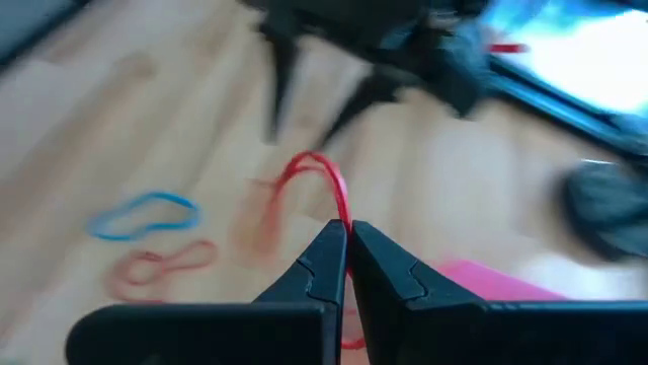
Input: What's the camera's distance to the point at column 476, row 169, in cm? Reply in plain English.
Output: Seen from the camera, the point at column 476, row 169 lies at a depth of 38.8 cm.
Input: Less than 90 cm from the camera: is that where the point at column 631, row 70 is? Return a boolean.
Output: True
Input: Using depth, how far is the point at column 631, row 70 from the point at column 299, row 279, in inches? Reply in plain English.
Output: The point at column 631, row 70 and the point at column 299, row 279 sit about 31.5 in from each other.
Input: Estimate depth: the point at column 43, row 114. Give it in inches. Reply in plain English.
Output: The depth of the point at column 43, row 114 is 10.9 in.
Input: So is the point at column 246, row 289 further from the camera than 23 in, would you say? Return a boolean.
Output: False
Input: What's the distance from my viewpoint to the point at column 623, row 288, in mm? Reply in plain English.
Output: The point at column 623, row 288 sits 367 mm from the camera.
